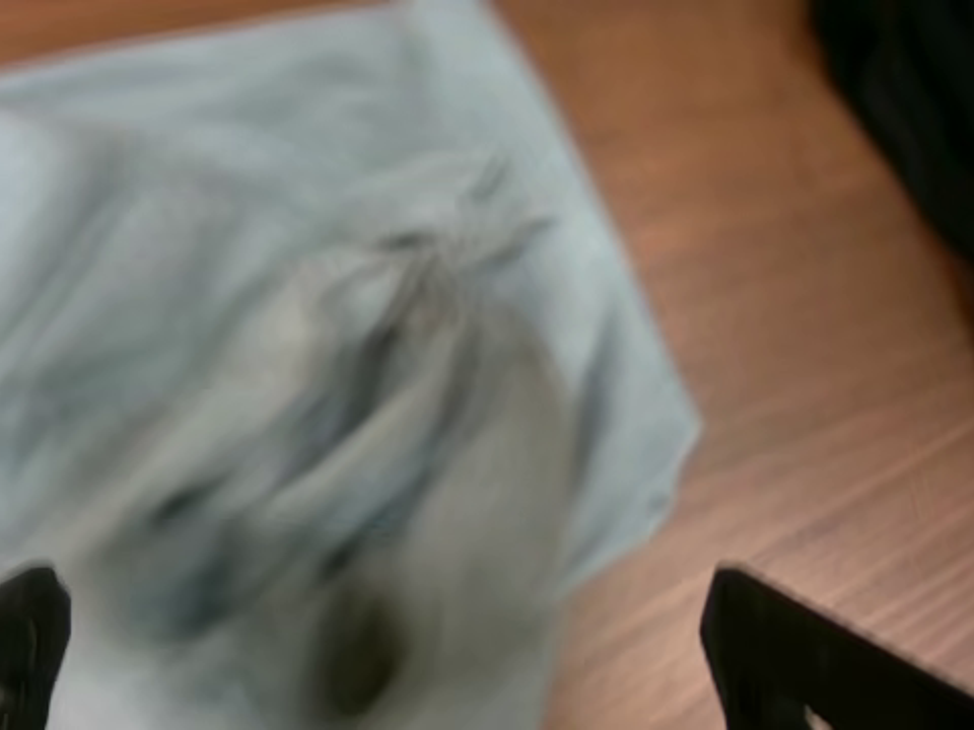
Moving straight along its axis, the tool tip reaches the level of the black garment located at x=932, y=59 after 10.0 inches.
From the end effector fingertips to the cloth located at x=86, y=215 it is 6.0 inches.
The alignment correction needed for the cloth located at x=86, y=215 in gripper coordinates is 3.5 inches left and 1.1 inches up.
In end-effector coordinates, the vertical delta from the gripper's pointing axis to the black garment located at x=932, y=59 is 2.6 inches up.
